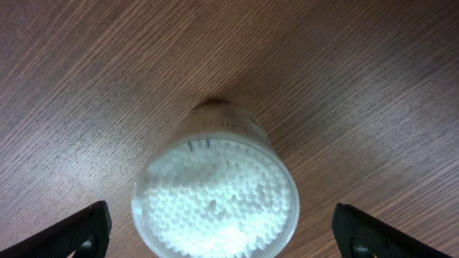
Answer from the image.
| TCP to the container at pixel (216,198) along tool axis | 18mm. |
